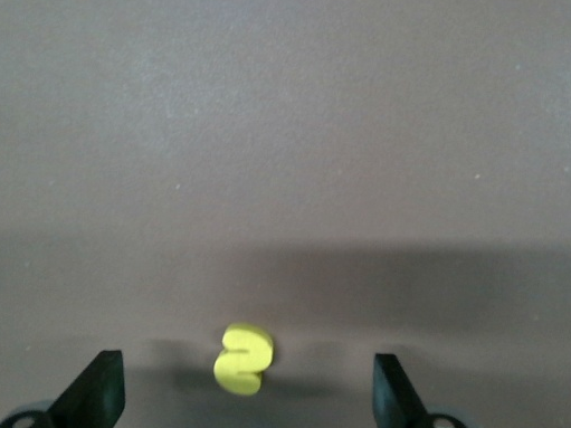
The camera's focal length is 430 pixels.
I'm wondering how far the spot at (270, 270) is from the spot at (558, 58). Measure in mm.
Answer:
133
What's the depth of the spot at (270, 270) in this frame (mm)?
Answer:
170
the camera and the spot at (558, 58) less than 300 millimetres apart?
Answer:
yes
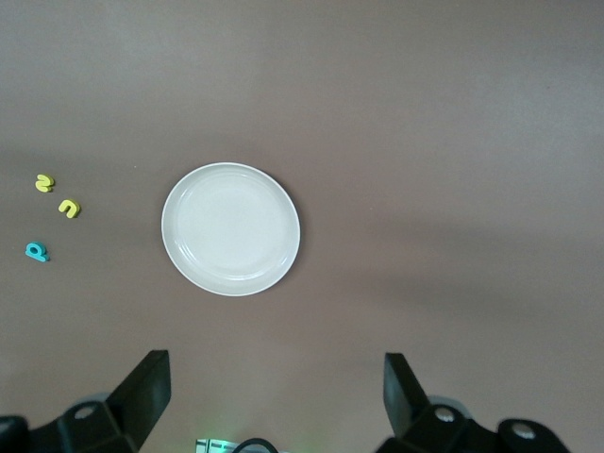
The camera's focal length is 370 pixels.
I'm wondering how far the spot at (211, 342) is from the spot at (275, 400). Measure in mm.
Answer:
152
What's the depth of the spot at (336, 345) in this frame (mm)?
Answer:
591
the camera and the spot at (209, 84) less than 1000 millimetres apart?
Answer:
yes
